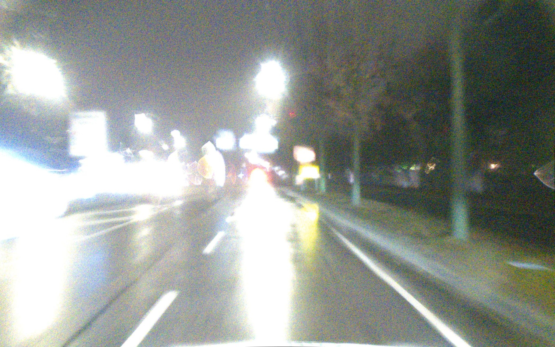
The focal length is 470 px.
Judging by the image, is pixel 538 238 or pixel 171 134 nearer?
pixel 538 238

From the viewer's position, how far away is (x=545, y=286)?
19.1 feet

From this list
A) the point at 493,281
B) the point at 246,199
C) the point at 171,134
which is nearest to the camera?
the point at 493,281

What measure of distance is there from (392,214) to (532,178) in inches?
661

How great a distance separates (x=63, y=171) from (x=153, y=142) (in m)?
11.8

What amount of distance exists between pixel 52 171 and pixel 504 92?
22.6 m

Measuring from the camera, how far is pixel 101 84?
21861 millimetres

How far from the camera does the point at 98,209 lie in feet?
60.2

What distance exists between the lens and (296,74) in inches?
1263

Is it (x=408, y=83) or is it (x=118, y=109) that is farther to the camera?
(x=118, y=109)

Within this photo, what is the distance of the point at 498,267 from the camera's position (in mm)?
6861

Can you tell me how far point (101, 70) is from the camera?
21.8m

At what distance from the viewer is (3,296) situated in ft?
19.1

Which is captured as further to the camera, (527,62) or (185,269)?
(527,62)

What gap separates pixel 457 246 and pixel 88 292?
6616mm

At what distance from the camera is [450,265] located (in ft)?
23.9

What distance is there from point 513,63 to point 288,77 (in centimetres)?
1198

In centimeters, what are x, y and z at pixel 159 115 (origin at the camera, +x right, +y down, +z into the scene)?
(-867, -369, 3303)

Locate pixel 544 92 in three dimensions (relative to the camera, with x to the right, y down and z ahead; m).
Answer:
(12.27, -3.46, 21.85)

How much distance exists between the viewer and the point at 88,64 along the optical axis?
21569mm

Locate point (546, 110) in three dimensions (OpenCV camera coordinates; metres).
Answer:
(11.67, -2.53, 20.58)

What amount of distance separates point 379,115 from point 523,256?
1102cm

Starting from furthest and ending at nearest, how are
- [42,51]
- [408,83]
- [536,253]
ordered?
[42,51] > [408,83] > [536,253]
